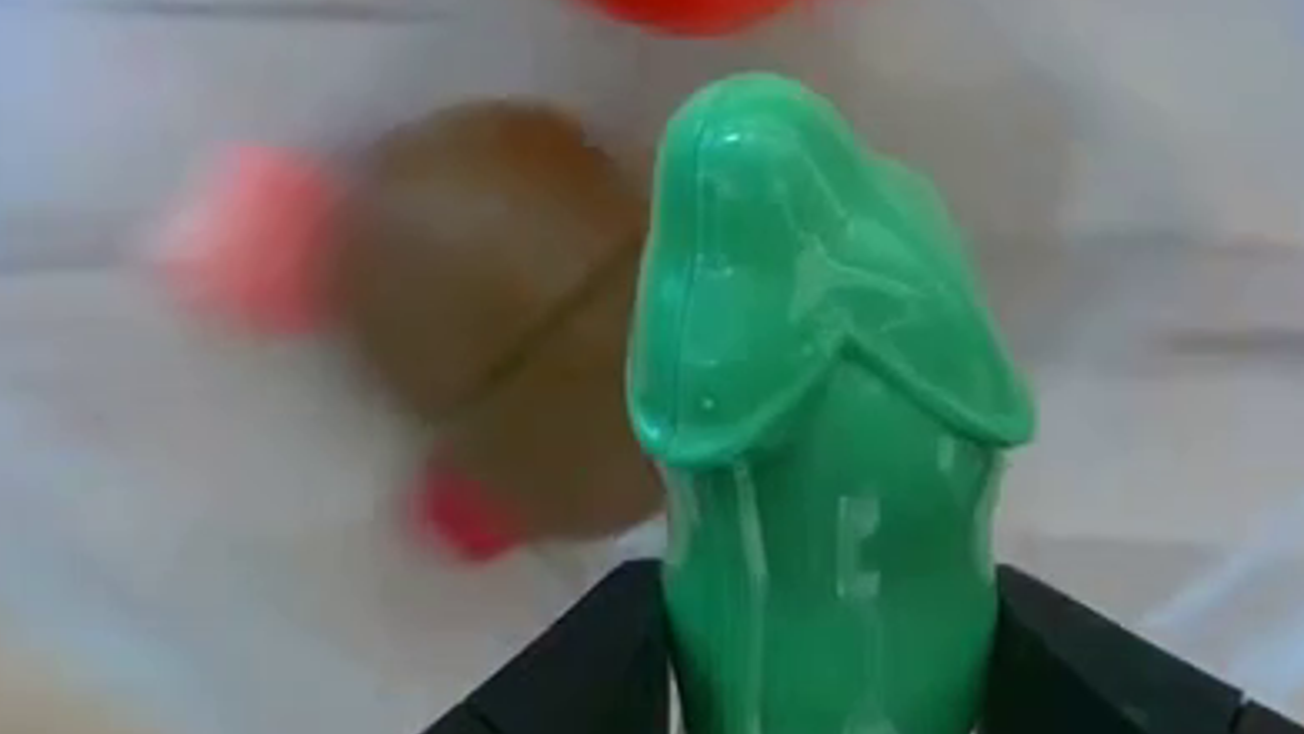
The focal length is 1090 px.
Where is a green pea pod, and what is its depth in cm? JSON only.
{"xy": [832, 408], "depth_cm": 8.6}
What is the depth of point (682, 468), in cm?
8.8
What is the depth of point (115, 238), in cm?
19.1
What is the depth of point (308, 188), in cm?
17.2
